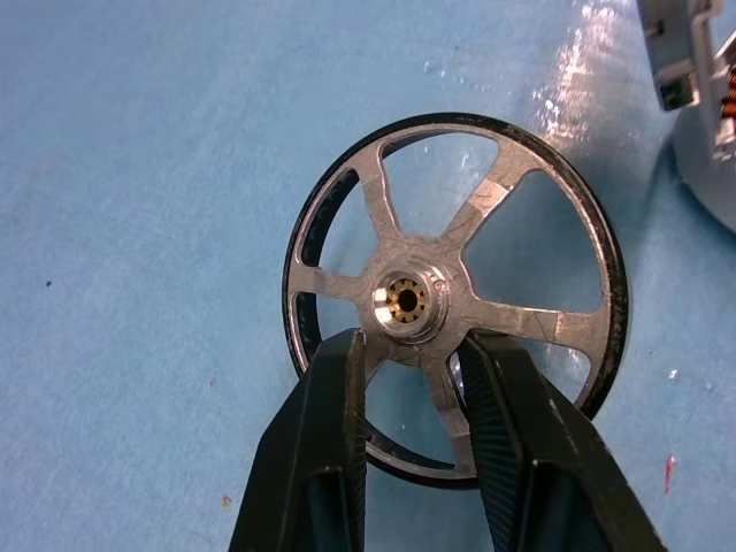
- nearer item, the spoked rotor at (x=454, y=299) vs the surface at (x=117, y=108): The spoked rotor at (x=454, y=299)
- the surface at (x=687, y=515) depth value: 13.5 cm
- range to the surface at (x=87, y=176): 20.2 cm
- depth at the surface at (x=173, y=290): 17.9 cm
